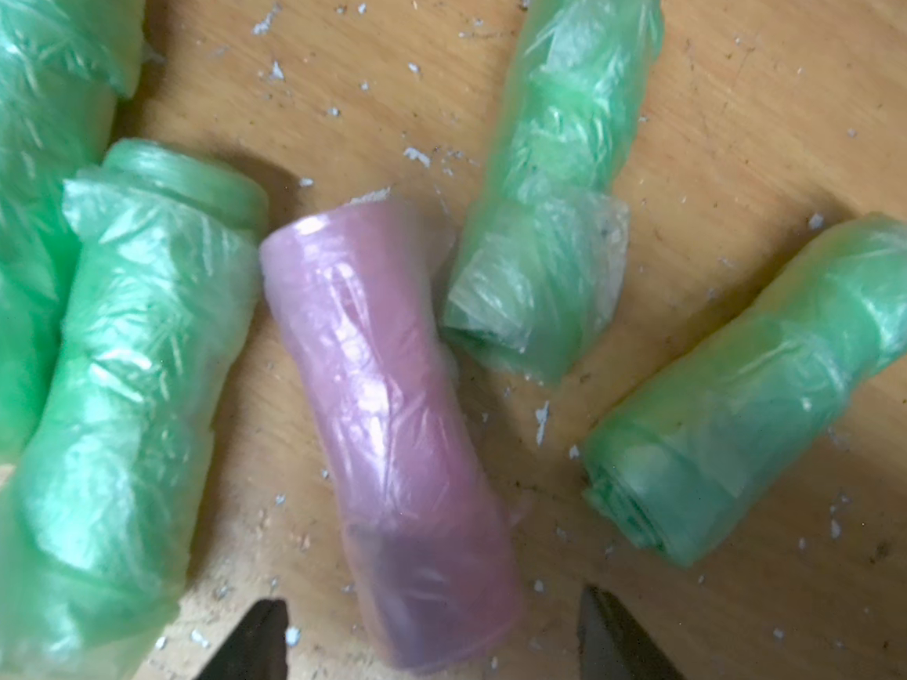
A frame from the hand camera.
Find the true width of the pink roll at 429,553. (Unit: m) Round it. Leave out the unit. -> 0.03
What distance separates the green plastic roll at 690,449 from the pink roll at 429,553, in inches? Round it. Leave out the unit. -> 3
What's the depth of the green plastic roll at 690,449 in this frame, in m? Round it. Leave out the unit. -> 0.13
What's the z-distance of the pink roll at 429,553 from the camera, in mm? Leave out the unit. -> 117
